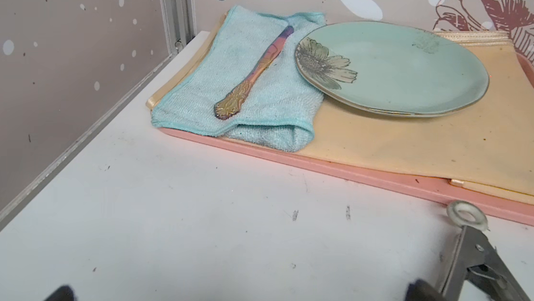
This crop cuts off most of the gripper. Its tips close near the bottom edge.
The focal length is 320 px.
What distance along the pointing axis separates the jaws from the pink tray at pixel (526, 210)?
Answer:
The pink tray at pixel (526, 210) is 0.12m ahead.
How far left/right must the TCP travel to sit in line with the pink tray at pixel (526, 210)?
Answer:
Roughly 0.21m to the right for the pink tray at pixel (526, 210).
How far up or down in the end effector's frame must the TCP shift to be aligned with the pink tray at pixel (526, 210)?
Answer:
The up/down offset of the pink tray at pixel (526, 210) from the tool axis, in the gripper frame, is 0.07m down.
